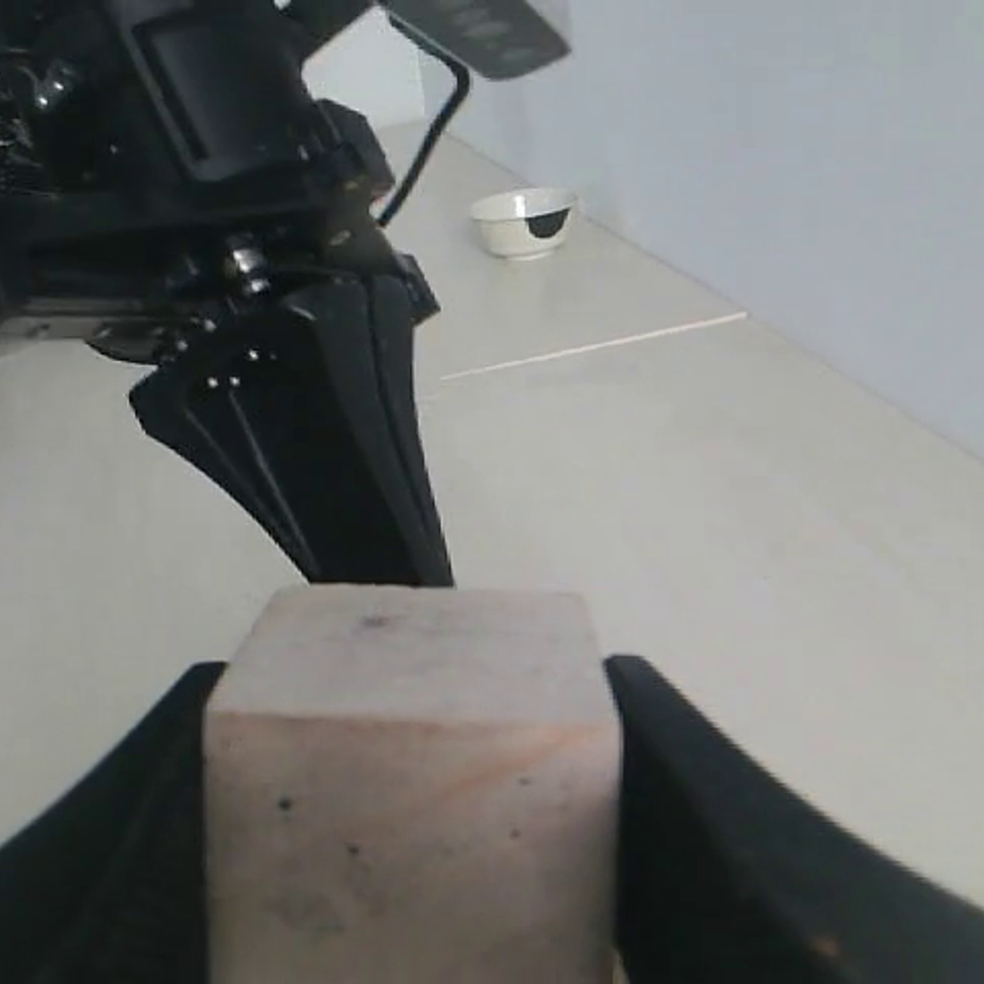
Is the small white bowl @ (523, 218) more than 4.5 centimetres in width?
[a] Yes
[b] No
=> [a] Yes
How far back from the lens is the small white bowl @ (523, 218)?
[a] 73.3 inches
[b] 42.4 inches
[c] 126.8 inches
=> [b] 42.4 inches
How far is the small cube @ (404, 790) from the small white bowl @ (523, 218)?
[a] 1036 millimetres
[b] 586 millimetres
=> [a] 1036 millimetres
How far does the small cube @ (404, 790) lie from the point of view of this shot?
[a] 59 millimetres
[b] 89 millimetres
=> [b] 89 millimetres
